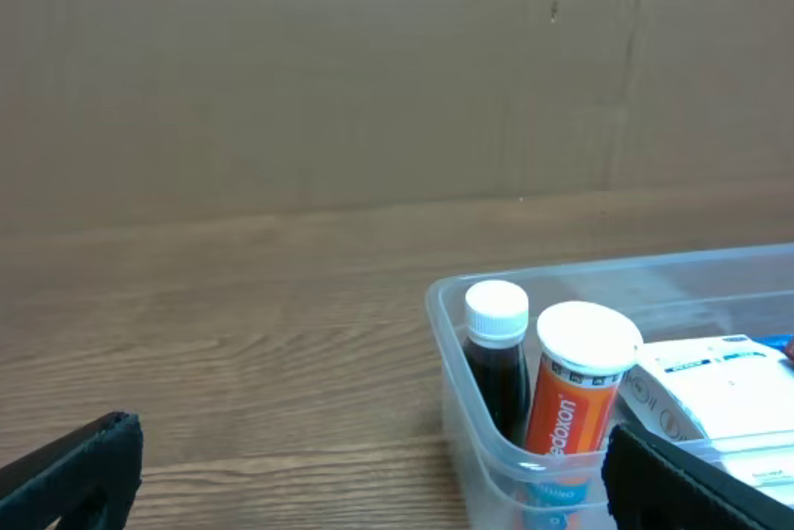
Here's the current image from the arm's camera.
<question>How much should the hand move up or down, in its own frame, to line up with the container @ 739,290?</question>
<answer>0.070 metres down</answer>
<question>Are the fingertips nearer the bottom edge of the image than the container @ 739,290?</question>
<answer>yes</answer>
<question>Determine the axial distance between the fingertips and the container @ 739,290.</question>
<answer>0.193 metres</answer>
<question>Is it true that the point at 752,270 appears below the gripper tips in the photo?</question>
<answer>no</answer>
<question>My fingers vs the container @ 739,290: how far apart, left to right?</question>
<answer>0.229 metres to the right</answer>
